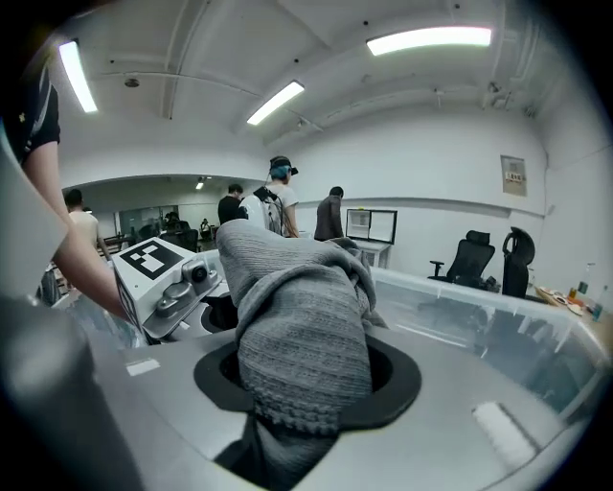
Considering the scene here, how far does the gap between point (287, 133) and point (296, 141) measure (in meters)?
0.43

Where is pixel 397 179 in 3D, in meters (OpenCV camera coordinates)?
(1.507, -1.168, 2.025)

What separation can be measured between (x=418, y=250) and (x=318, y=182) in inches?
96.25

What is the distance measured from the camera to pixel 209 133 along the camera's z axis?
91.72 inches

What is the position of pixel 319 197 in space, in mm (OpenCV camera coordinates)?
(288, -1216, 3178)

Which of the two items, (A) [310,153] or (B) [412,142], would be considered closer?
(B) [412,142]

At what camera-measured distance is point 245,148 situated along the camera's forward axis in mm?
3047

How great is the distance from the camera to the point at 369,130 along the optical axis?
81.52 inches

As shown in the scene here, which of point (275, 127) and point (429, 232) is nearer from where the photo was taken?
point (429, 232)

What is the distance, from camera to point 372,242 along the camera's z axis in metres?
2.10

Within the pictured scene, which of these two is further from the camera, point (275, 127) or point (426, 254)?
point (275, 127)

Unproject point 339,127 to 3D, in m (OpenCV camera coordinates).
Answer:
(0.670, -2.524, 2.400)

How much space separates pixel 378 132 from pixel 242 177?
3.12m

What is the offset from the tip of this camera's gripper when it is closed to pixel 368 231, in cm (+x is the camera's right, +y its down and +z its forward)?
(93.4, -33.6, 196.8)

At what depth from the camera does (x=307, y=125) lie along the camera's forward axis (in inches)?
97.21

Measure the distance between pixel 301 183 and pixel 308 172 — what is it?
1.170ft

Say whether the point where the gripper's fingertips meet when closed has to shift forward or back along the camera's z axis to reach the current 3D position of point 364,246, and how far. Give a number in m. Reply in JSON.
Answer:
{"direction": "forward", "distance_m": 1.709}

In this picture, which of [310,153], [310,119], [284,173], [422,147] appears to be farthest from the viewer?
[310,153]

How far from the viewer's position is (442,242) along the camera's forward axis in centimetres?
179.6

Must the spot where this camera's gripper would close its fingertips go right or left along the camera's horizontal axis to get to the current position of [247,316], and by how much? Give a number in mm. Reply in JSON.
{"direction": "left", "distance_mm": 20}

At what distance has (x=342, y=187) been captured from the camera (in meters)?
2.75

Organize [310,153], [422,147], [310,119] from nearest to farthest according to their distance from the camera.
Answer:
[422,147]
[310,119]
[310,153]

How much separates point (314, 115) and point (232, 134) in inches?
78.88

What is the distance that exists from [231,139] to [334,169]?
256.7 centimetres

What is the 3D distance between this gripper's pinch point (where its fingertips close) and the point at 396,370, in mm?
75

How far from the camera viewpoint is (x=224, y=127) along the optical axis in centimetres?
251.3

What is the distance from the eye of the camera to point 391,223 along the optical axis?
175.8 centimetres
